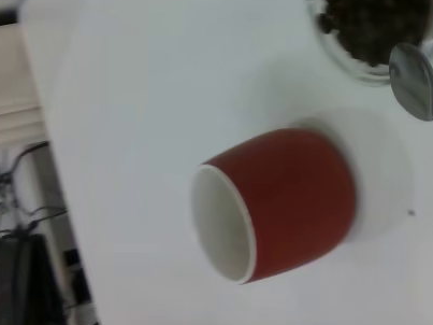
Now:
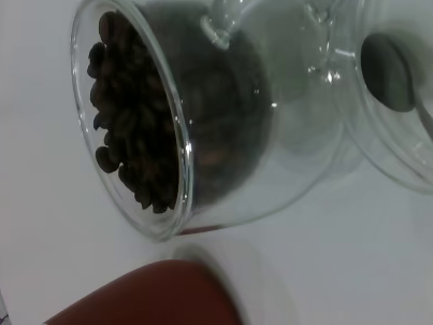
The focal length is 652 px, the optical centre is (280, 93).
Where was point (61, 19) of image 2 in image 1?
out of view
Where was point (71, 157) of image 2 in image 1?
[183, 48]
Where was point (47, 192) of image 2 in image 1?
[146, 80]
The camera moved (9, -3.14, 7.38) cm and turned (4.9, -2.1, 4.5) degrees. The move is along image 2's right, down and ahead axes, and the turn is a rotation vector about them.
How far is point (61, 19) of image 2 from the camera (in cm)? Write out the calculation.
Same point in image 1: out of view, so can't triangulate
Estimated depth ≈ 43.5 cm
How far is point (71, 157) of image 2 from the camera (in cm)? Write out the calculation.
Same point in image 1: (183, 48)
Lens distortion: small
With the camera's turn undone = (183, 48) rotated by (-4.9, 2.1, -4.5) degrees = (206, 111)
Disparity in x = 206 − 71 = 135 px
Pixels from centre = 206 − 280 = -74 px
Depth = (focal length × move right − pixels from centre × move ahead) ÷ disparity = (652 × 9 − (-74) × 7.38) ÷ 135 = (5868 − (-546.12)) ÷ 135 = 6414.12 ÷ 135 = 47.5 cm
